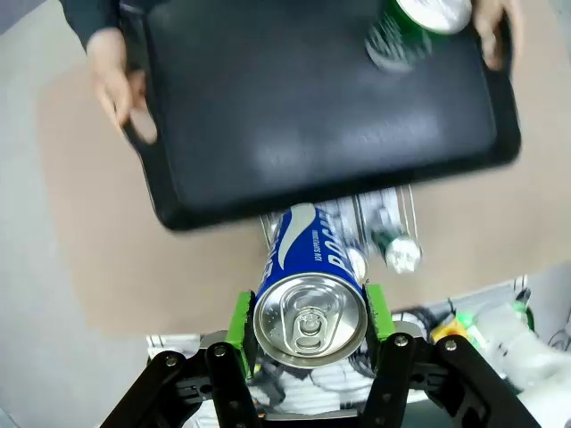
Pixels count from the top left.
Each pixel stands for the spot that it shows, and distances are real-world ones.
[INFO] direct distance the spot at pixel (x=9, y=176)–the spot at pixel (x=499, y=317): 166.0 cm.
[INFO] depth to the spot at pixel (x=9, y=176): 91.1 cm.
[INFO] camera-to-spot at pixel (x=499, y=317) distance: 64.7 cm.
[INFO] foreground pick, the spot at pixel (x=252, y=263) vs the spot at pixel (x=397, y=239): The spot at pixel (x=397, y=239).
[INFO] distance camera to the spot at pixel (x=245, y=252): 57.2 cm.
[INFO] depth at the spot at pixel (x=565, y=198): 50.1 cm.
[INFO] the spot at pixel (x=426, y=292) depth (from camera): 56.3 cm.
